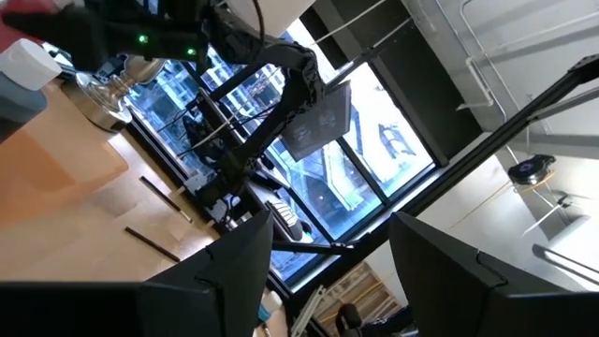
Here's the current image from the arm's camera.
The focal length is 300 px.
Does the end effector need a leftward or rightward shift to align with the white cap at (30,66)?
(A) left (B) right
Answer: A
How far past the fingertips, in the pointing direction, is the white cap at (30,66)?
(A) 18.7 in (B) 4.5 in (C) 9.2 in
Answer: B
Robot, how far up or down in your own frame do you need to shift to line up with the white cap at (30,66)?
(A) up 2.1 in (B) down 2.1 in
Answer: A
